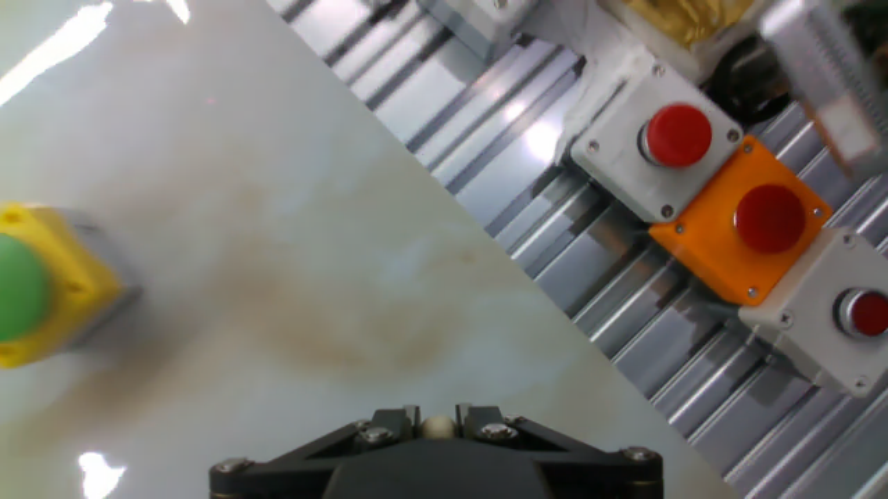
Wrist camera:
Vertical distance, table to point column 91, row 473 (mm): 0
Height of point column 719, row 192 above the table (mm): 63
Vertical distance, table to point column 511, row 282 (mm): 0
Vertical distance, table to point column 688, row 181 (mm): 69
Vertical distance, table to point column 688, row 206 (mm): 61
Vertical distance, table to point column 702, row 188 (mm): 67
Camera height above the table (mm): 422
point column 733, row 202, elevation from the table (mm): 63
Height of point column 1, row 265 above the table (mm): 86
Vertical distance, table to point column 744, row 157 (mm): 62
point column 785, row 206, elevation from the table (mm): 83
